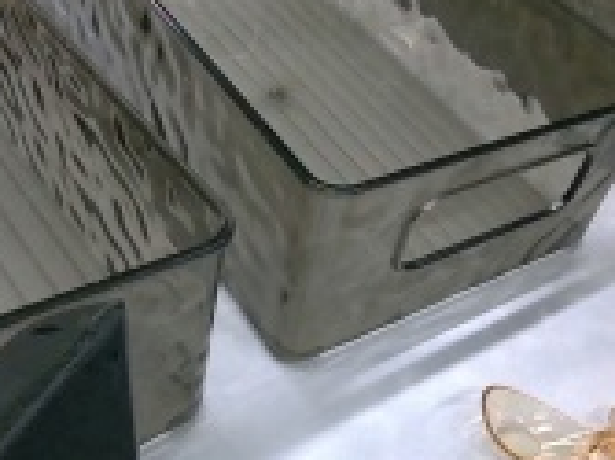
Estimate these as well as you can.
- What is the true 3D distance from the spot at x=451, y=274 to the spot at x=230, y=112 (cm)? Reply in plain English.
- The spot at x=451, y=274 and the spot at x=230, y=112 sit about 9.6 cm from each other.
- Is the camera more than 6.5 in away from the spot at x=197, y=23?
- yep
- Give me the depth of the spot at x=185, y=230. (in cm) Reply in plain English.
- The spot at x=185, y=230 appears at a camera distance of 21.1 cm.
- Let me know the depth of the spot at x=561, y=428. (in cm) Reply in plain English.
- The camera is separated from the spot at x=561, y=428 by 25.6 cm.
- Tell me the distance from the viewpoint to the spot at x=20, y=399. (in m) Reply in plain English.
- The spot at x=20, y=399 appears at a camera distance of 0.076 m.
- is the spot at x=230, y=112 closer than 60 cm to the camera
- yep
